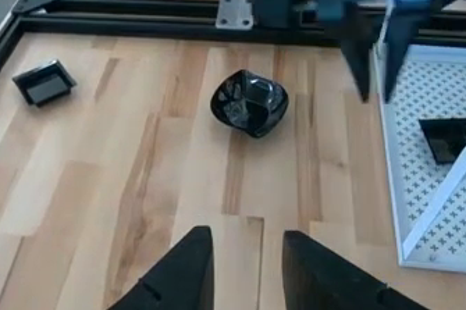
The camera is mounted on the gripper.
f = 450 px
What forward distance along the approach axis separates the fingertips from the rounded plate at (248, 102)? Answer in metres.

0.414 m

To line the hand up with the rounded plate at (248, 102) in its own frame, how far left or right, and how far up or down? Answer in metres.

right 0.031 m / down 0.048 m

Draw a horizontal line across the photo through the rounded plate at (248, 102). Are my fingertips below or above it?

below

